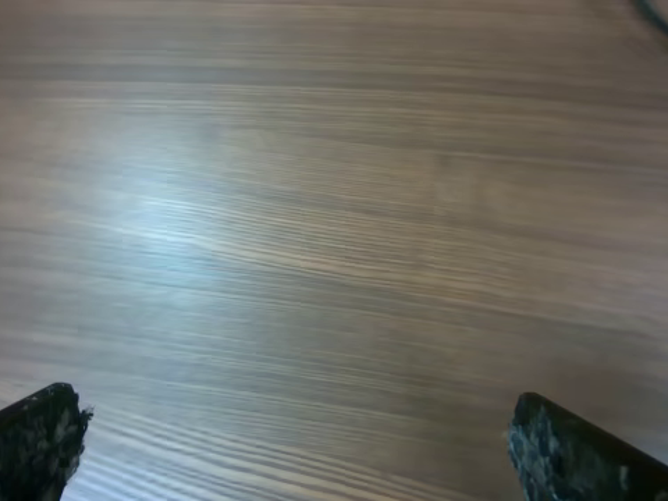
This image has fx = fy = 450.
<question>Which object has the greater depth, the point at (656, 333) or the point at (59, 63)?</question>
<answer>The point at (59, 63)</answer>
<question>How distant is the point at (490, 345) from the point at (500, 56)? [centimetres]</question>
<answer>20.8cm</answer>
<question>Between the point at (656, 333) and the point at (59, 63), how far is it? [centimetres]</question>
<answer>48.4cm</answer>
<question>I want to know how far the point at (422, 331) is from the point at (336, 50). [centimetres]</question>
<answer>21.7cm</answer>
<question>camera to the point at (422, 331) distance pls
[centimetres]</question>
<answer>31.3cm</answer>
